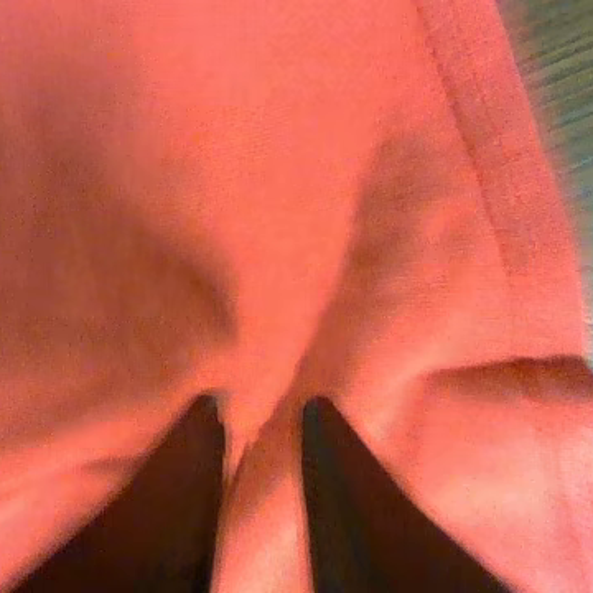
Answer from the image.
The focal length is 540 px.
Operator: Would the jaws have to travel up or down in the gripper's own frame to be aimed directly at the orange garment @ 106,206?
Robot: Up.
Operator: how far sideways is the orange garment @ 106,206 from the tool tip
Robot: 3.6 centimetres left.
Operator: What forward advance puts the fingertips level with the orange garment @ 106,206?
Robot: 4.9 centimetres.
